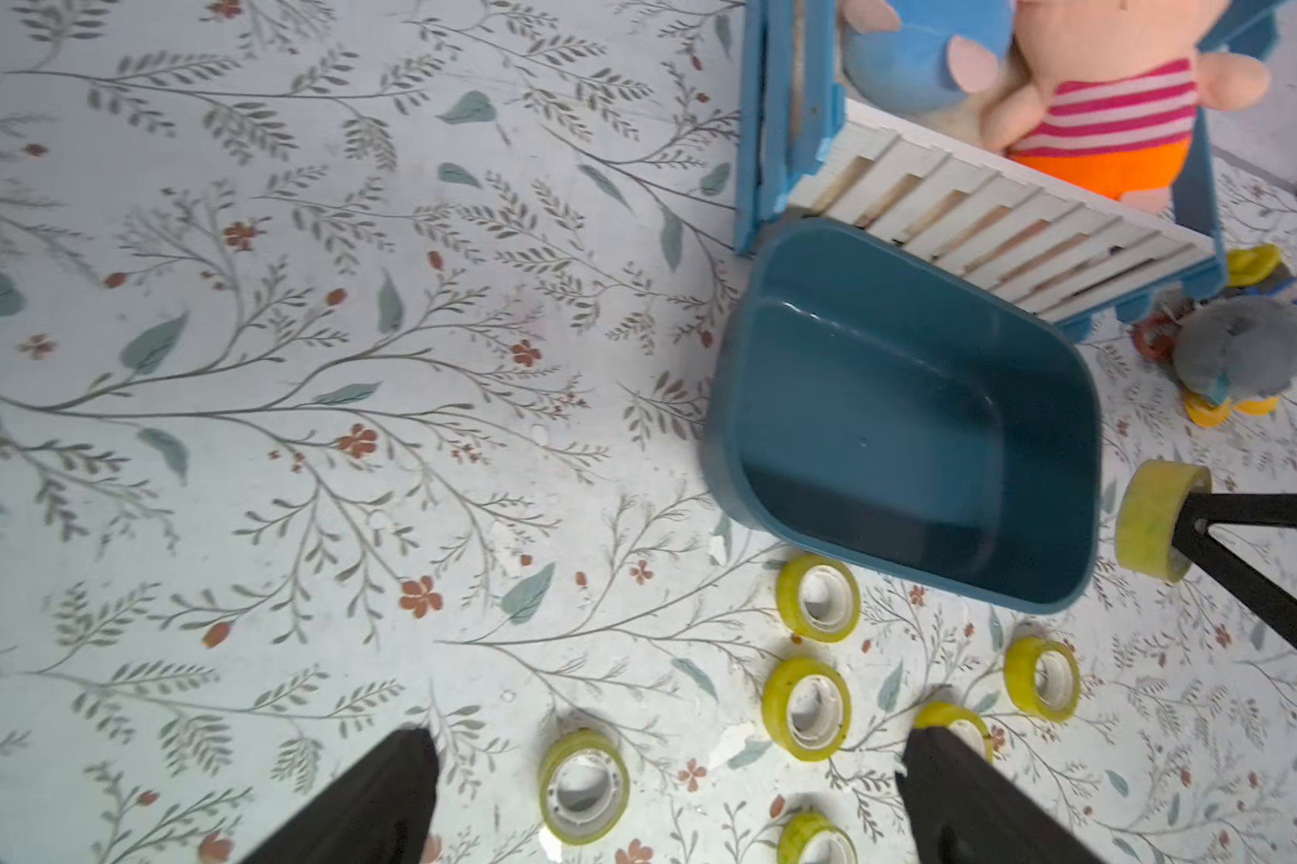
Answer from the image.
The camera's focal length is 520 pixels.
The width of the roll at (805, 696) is 5 centimetres.
